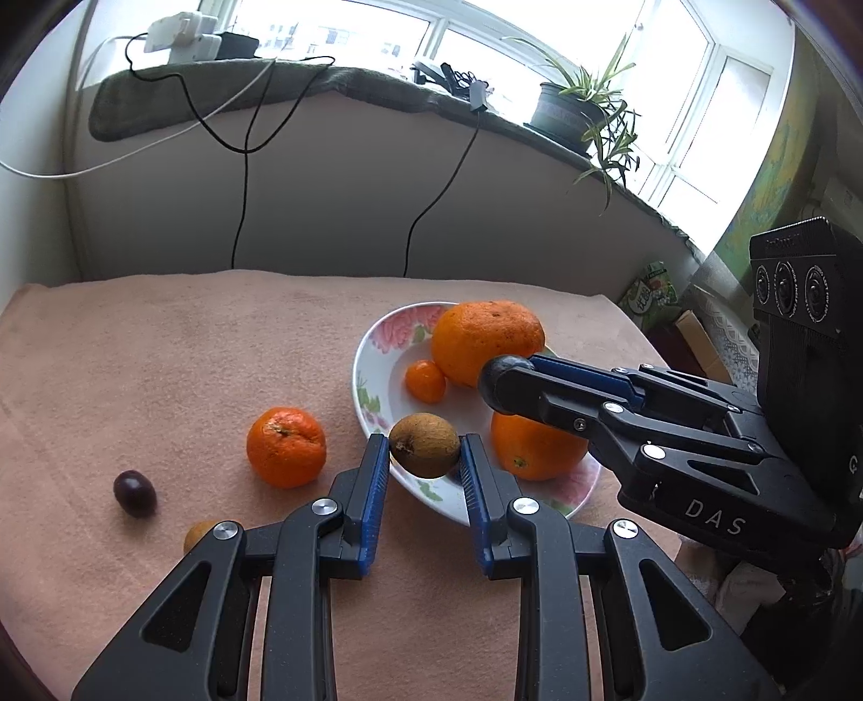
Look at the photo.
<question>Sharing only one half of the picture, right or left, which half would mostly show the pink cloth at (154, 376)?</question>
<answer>left</answer>
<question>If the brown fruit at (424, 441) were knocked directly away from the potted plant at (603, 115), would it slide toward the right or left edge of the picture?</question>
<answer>left</answer>
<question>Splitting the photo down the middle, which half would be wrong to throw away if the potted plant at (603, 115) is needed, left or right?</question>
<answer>right</answer>
